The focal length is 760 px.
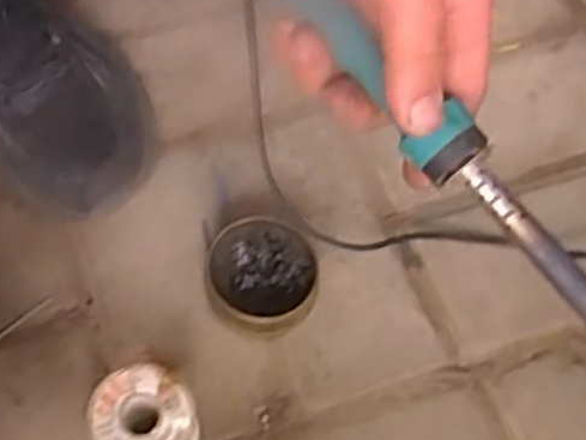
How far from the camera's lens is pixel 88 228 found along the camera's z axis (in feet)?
1.558

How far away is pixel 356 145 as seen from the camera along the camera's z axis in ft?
1.695

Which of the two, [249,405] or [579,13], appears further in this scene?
[579,13]

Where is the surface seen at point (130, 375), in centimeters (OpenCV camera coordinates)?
(-8.5, 8.1, 38.8)

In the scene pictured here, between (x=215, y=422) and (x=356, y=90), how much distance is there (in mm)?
221

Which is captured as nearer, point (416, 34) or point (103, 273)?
point (416, 34)

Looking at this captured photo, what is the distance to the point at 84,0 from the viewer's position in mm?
558

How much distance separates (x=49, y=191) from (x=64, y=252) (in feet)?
0.147

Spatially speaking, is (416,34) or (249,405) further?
(249,405)

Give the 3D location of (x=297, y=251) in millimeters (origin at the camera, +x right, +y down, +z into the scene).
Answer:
(1, 18, 454)

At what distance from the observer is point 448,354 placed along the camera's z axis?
0.463m

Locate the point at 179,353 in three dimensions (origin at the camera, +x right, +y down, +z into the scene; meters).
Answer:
(-0.068, 0.078, 0.444)

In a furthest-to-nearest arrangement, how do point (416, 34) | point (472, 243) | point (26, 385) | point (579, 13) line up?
1. point (579, 13)
2. point (472, 243)
3. point (26, 385)
4. point (416, 34)

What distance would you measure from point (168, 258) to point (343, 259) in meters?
0.109

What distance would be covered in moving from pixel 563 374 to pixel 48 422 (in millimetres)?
297

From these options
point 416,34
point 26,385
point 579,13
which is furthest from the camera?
point 579,13

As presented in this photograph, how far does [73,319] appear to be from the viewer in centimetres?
44.9

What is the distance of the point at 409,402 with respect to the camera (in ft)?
1.461

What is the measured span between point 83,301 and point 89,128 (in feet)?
0.346

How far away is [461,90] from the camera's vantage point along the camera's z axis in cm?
30.2

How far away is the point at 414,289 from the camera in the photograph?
0.478m

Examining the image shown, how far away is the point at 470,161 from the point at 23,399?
0.290m

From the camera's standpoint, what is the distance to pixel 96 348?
1.448 feet
